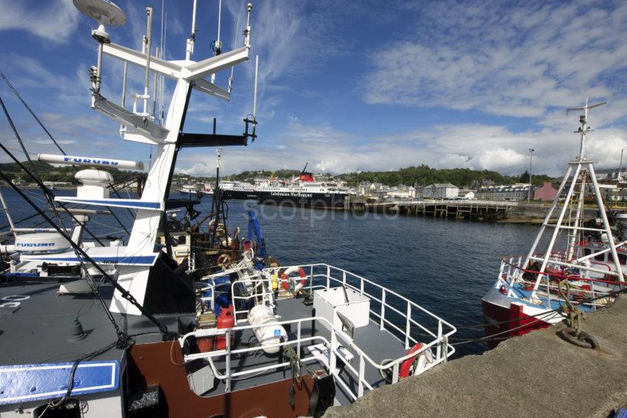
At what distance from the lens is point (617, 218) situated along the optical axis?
17097 millimetres

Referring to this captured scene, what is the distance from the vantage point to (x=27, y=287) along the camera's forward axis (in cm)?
750

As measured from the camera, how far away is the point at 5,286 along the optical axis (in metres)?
7.53

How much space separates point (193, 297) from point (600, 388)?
23.2 ft

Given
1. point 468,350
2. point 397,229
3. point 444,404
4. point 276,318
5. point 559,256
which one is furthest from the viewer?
point 397,229

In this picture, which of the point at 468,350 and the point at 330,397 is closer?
the point at 330,397

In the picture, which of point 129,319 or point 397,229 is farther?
point 397,229

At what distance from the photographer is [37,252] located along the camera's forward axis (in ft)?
28.6

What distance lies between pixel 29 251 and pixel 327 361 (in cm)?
890

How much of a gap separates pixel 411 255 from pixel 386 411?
3266cm

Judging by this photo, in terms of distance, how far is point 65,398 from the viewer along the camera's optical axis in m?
3.91

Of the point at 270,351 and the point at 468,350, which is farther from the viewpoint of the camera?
the point at 468,350

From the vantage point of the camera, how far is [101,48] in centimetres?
553

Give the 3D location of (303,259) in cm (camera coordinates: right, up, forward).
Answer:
(-102, -530, 3104)

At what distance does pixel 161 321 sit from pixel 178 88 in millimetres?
5358

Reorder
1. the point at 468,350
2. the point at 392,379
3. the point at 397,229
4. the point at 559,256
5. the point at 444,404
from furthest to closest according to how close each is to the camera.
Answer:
the point at 397,229, the point at 559,256, the point at 468,350, the point at 392,379, the point at 444,404

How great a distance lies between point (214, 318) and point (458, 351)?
11.2 metres

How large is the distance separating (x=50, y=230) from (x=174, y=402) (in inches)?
571

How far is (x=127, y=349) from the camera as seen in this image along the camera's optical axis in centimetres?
483

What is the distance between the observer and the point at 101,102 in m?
5.58

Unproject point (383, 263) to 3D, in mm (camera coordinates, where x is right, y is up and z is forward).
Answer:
(7019, -5498, 29201)

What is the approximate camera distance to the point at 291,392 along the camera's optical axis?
561 cm

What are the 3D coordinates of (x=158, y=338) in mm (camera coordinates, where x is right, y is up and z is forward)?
(-2910, -2463, 5682)
